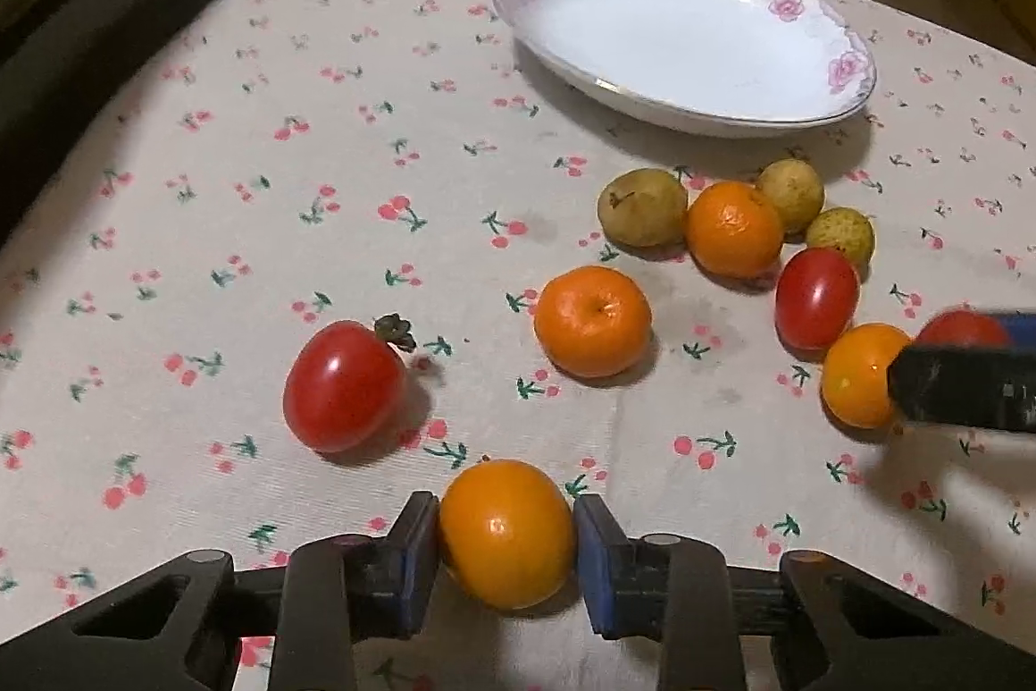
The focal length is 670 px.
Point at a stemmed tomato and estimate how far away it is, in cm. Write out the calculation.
Pixel: (344, 385)
Edges: (331, 456), (358, 322)
Apparent span = √((358 - 331)² + (456 - 322)²) = 137 px
Physical span ≈ 3.7 cm
Distance = focal length · physical span / apparent span = 670 · 3.7 / 137 = 18.1 cm
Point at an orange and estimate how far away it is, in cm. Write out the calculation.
Pixel: (505, 532)
Edges: (498, 460), (518, 610)
Apparent span = √((518 - 498)² + (610 - 460)²) = 151 px
Physical span ≈ 3.4 cm
Distance = focal length · physical span / apparent span = 670 · 3.4 / 151 = 15.1 cm
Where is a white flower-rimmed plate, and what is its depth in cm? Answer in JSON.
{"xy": [853, 67], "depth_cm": 26.8}
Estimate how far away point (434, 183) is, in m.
0.242
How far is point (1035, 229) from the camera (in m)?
0.262
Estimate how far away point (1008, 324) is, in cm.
13.5
